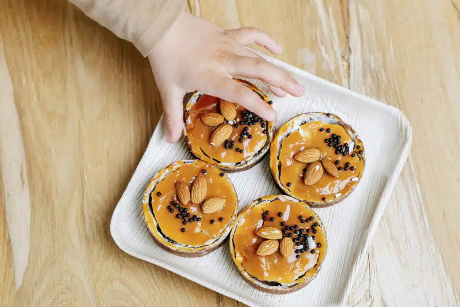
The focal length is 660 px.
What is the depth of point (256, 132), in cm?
53.6
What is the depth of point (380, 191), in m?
0.54
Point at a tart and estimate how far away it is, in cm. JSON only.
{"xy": [278, 244], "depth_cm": 50.9}
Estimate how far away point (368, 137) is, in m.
0.55
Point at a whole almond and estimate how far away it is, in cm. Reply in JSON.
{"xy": [199, 189], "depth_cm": 51.4}
